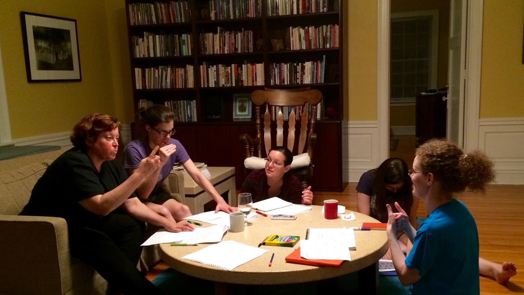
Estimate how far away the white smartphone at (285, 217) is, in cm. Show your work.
Opposite edges: (271, 217), (296, 217)
True size parallel to the image plane ≈ 12.2 cm
Apparent size = 296 - 271 = 25 px
Focal length ≈ 400 px
Depth = focal length * true size / apparent size = 400 * 12.2 / 25 = 195.2 cm
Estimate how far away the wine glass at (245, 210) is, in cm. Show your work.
Opposite edges: (245, 192), (245, 225)
True size parallel to the image plane ≈ 14.8 cm
Apparent size = 225 - 192 = 33 px
Depth = focal length * true size / apparent size = 400 * 14.8 / 33 = 179.4 cm
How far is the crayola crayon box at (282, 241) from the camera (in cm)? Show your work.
Opposite edges: (264, 239), (298, 241)
True size parallel to the image plane ≈ 13.3 cm
Apparent size = sqrt((298 - 264)^2 + (241 - 239)^2) = 34 px
Depth = focal length * true size / apparent size = 400 * 13.3 / 34 = 156.5 cm
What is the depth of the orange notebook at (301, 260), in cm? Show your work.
Opposite edges: (288, 255), (343, 262)
True size parallel to the image plane ≈ 19.2 cm
Apparent size = sqrt((343 - 288)^2 + (262 - 255)^2) = 55 px
Depth = focal length * true size / apparent size = 400 * 19.2 / 55 = 139.6 cm
